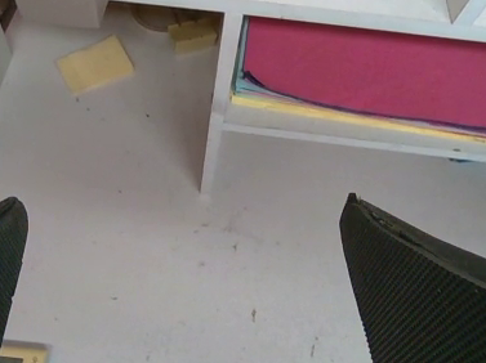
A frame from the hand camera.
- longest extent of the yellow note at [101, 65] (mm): 76
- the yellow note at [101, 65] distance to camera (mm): 574
